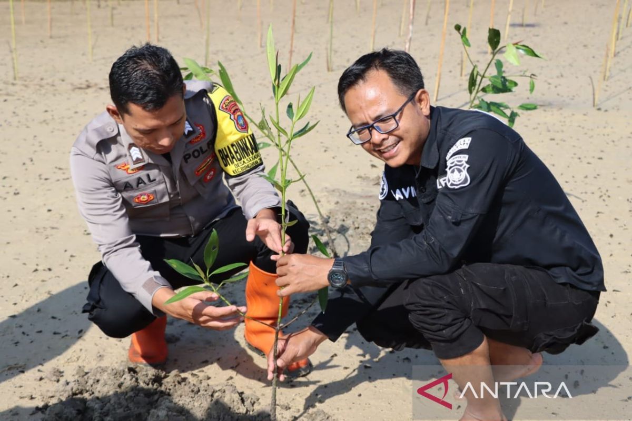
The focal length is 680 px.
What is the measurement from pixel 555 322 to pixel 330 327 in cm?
70

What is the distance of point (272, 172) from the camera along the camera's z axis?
197 cm

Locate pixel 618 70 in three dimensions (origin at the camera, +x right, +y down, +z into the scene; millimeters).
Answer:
(3014, -1400, 6750)

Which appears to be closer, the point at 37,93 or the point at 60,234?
the point at 60,234

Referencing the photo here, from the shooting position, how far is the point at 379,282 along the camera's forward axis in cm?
196

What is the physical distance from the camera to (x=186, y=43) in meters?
8.69

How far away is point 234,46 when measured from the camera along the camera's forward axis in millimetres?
8484

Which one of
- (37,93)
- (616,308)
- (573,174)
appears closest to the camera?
(616,308)

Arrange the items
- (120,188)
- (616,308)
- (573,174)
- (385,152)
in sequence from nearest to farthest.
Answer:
1. (385,152)
2. (120,188)
3. (616,308)
4. (573,174)

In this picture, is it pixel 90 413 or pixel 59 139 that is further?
pixel 59 139

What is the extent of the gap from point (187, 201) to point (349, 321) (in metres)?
0.77

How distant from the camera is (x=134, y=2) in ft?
37.1

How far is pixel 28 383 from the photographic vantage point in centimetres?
242

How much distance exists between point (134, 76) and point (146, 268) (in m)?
0.63

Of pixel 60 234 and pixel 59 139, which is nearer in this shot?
pixel 60 234

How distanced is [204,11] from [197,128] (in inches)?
342

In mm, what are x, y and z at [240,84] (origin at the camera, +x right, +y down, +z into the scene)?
(-746, -1254, 6727)

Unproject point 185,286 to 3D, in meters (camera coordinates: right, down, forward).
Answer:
(-0.51, 0.30, 2.66)

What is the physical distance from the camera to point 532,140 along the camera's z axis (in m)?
4.89

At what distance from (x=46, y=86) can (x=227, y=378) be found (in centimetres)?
497

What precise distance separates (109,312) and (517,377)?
1412 mm

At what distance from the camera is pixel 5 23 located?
9.54 meters

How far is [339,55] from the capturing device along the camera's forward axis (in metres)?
7.78
